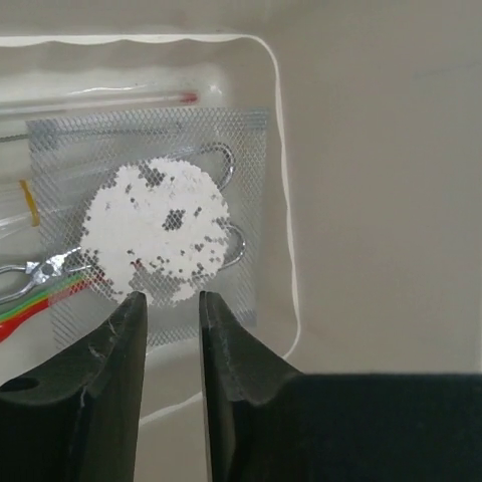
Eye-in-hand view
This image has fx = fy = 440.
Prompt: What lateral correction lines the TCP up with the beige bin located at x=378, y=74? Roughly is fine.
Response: right by 8 centimeters

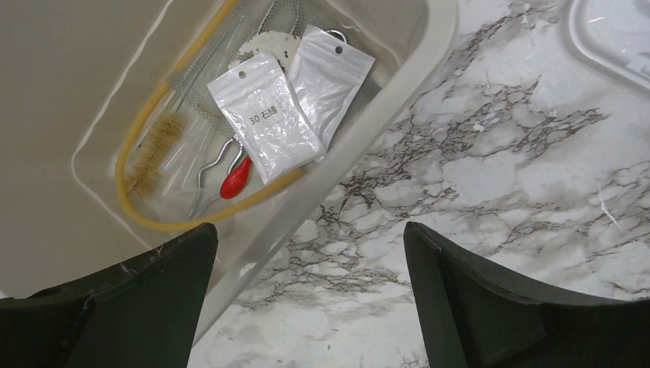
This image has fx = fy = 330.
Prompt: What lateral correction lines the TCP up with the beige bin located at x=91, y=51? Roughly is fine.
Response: left by 16 centimeters

